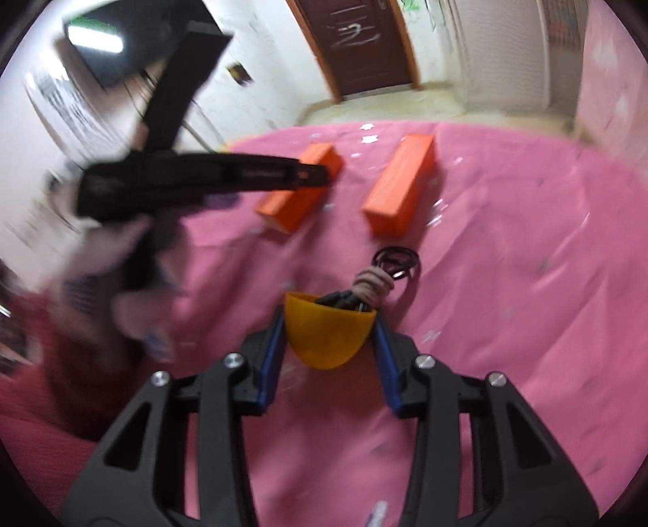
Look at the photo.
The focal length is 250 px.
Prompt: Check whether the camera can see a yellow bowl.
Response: Yes

